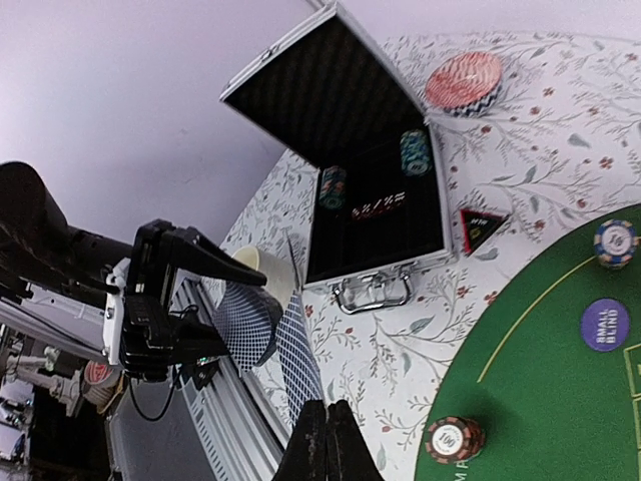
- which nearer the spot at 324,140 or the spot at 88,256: the spot at 88,256
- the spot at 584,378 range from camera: 21.5 cm
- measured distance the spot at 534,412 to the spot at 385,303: 20.5 cm
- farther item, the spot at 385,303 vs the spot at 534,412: the spot at 385,303
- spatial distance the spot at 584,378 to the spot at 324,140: 45.7 cm
